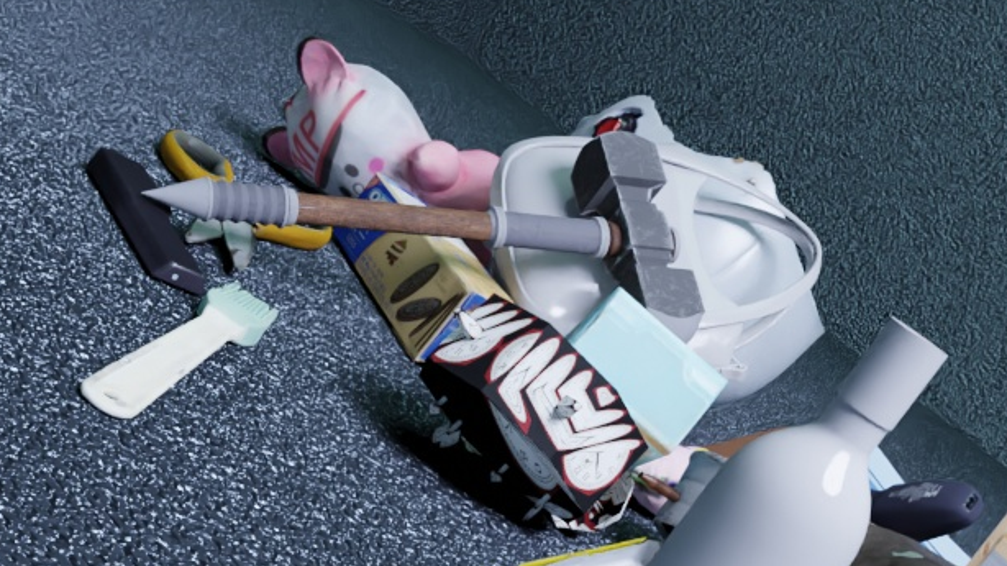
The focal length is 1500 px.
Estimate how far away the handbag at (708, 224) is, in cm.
100.0
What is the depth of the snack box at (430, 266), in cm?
97.1
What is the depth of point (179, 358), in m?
0.656
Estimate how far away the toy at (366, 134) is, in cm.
110.8
